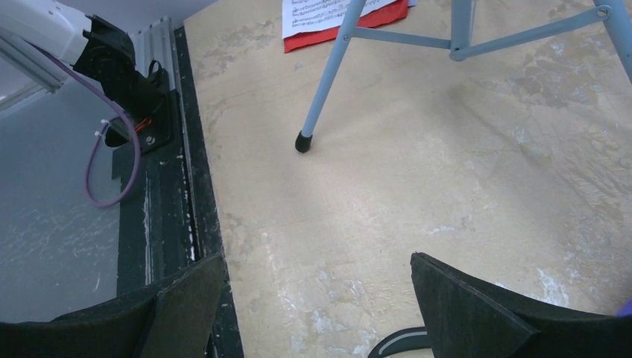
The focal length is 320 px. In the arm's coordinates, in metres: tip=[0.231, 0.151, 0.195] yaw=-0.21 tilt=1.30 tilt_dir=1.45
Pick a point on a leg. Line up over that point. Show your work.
Leg: at (330, 74)
Spot straight below the gripper: (380, 321)
Offset right in the picture ≈ -0.012 m
Offset up in the picture ≈ 0.229 m
Picture right, in the arm's axes = (cos(yaw), sin(yaw)) = (cos(-0.21), sin(-0.21)) = (0.978, -0.208)
Picture up, in the arm's axes = (-sin(yaw), cos(yaw)) = (0.208, 0.978)
Move = offset right × picture right + offset up × picture up = -0.012 × (0.978, -0.208) + 0.229 × (0.208, 0.978) = (0.036, 0.226) m
New position = tip + move = (0.231, 0.151) + (0.036, 0.226) = (0.267, 0.377) m
Distance to move = √(0.036² + 0.226²) = 0.229 m
Lined up before moving (within 0.02 m)? 0.229 ≥ 0.02, so no
